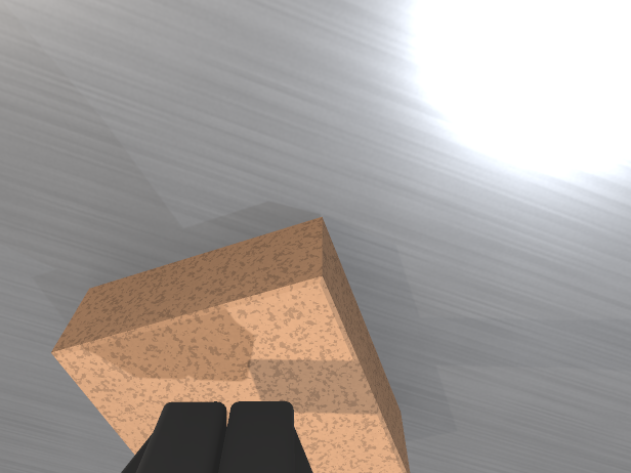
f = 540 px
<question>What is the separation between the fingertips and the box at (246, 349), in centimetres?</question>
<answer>1.8 centimetres</answer>
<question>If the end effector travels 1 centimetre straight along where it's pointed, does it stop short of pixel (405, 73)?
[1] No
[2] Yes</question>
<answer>2</answer>
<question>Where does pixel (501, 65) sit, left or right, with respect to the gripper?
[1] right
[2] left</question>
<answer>1</answer>
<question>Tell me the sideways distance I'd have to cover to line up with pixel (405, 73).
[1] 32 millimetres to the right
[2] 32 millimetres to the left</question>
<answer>1</answer>
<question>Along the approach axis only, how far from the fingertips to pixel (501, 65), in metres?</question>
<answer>0.019 metres</answer>
